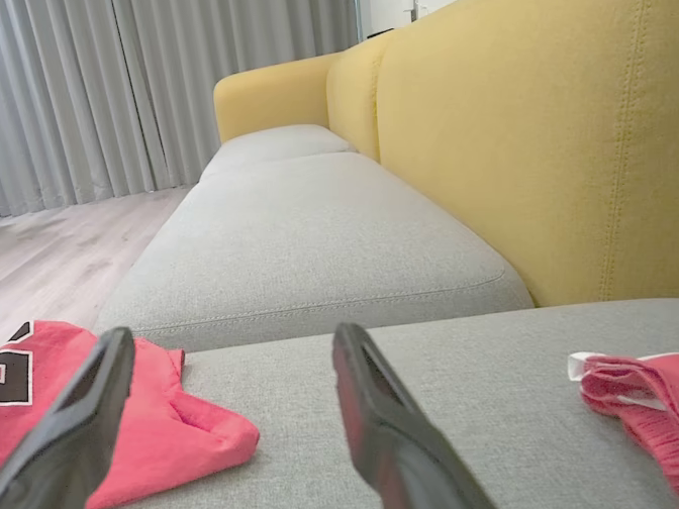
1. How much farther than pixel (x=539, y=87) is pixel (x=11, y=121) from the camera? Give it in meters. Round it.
The gap is 2.7m.
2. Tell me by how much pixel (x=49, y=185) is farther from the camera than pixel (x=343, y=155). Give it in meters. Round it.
2.0m more distance.
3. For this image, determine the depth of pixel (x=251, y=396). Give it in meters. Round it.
That's 0.3m.
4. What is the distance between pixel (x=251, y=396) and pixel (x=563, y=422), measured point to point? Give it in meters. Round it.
~0.2m
